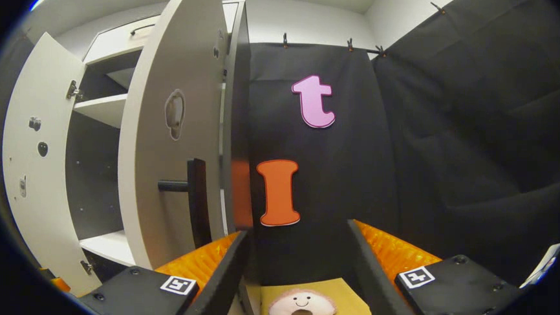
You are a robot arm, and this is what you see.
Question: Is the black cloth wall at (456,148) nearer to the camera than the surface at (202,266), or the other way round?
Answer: the surface at (202,266)

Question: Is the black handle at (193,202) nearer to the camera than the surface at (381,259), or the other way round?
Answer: the surface at (381,259)

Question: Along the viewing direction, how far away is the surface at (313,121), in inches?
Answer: 29.7 inches

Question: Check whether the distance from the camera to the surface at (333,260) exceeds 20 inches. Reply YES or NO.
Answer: YES

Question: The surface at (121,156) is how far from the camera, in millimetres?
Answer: 101 millimetres

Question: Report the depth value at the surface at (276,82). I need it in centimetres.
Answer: 76.7 centimetres

